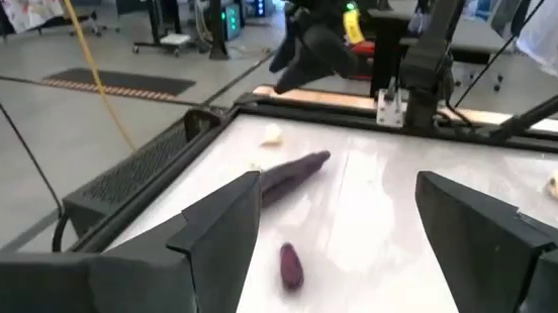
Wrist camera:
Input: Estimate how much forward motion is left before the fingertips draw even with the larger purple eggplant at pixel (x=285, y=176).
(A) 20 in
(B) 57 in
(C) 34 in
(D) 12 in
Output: D
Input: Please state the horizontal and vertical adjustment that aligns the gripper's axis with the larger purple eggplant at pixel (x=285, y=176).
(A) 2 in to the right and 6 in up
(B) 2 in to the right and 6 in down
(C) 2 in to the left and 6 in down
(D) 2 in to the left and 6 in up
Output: C
